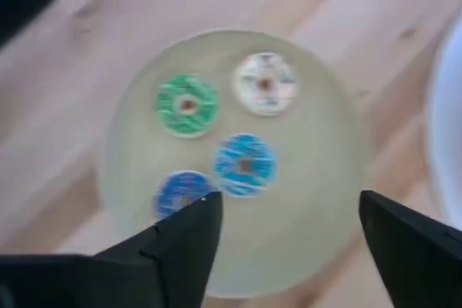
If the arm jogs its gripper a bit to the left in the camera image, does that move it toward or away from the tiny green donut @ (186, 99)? Toward
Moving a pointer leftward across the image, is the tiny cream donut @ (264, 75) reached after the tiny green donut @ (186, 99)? No
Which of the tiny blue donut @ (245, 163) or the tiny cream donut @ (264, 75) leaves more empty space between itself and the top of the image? The tiny blue donut
